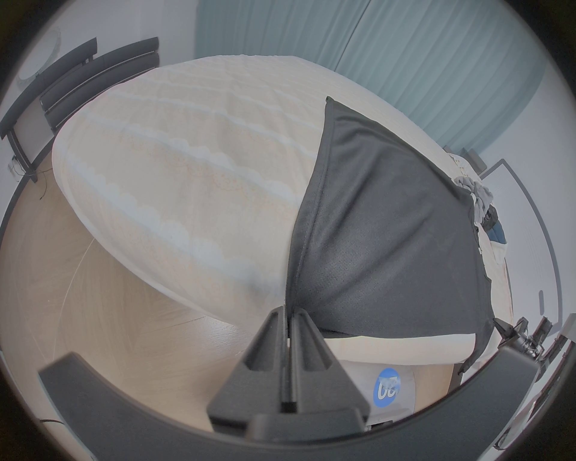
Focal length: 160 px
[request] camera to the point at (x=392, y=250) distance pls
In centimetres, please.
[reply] 14.1 centimetres.
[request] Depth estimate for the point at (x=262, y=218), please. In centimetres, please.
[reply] 12.0 centimetres.
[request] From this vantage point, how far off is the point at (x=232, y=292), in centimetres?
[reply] 10.1 centimetres.
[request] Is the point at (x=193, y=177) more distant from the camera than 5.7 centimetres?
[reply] Yes.
